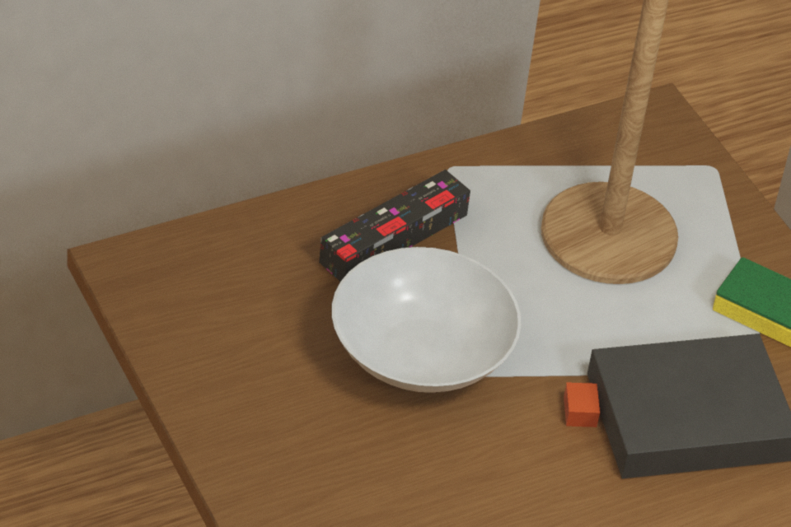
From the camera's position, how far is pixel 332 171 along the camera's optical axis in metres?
3.17

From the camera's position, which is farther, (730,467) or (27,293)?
(27,293)

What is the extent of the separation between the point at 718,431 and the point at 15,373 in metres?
1.08

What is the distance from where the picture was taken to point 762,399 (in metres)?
2.46

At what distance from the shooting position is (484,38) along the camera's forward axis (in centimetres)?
312.1

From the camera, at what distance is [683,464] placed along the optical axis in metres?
2.43

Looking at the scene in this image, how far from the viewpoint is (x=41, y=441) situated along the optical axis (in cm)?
323.9

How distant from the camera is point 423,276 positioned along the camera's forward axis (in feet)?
8.39

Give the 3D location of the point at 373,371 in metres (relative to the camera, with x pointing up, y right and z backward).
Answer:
(-0.105, -0.021, -2.430)

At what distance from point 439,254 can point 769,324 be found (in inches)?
13.55

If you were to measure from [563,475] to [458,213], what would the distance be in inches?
13.94

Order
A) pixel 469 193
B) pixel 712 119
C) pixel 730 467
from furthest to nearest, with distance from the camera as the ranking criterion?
1. pixel 712 119
2. pixel 469 193
3. pixel 730 467

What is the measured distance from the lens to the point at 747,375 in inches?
97.72

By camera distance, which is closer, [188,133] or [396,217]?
[396,217]

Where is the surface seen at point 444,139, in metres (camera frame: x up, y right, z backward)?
(0.159, 0.063, -3.220)

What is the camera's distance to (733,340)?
2513mm

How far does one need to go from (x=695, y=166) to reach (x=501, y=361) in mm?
423
